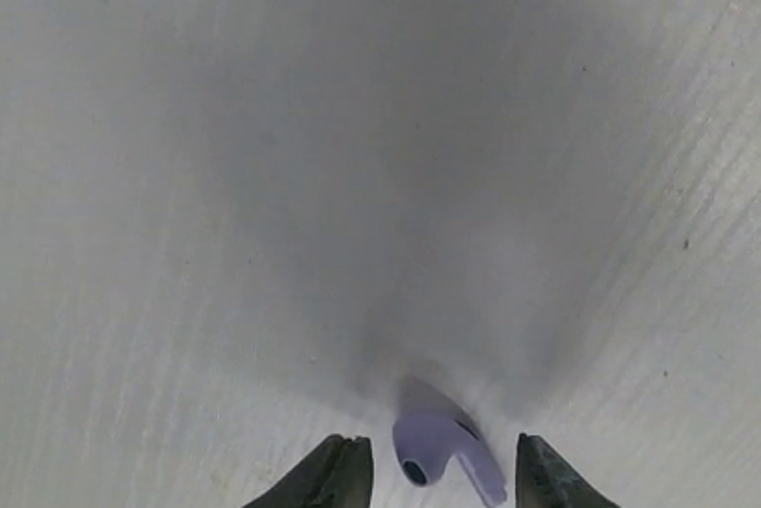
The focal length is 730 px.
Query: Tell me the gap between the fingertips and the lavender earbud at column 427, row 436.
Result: 0.4cm
